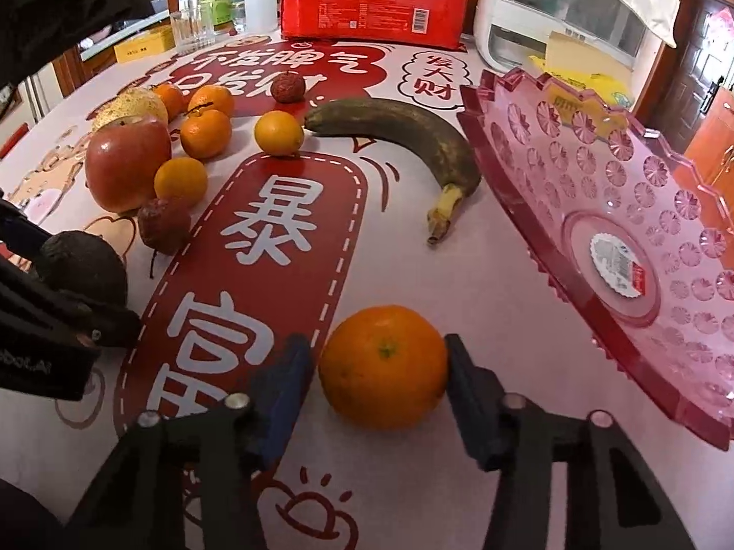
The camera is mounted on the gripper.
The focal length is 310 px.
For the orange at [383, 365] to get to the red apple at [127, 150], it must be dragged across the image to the left.
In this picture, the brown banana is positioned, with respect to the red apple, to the right.
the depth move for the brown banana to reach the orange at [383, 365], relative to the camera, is closer
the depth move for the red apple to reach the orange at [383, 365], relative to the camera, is closer
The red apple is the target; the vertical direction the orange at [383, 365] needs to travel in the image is up.
